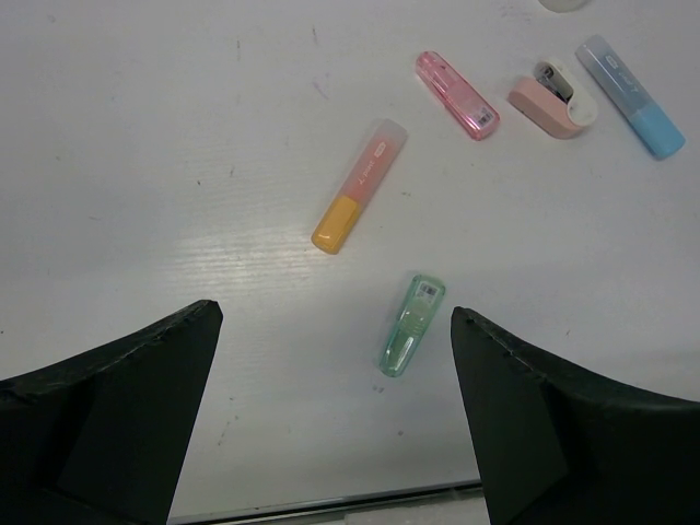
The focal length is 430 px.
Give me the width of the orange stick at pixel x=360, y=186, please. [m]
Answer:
0.025 m.
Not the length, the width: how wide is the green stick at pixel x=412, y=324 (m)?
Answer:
0.024 m.
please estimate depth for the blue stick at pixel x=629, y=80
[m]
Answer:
0.349 m.
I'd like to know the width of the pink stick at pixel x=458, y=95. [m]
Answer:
0.026 m.
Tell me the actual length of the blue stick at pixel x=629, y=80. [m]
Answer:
0.118 m.
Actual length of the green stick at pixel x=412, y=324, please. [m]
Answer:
0.086 m.
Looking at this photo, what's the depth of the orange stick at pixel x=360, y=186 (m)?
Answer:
0.340 m.
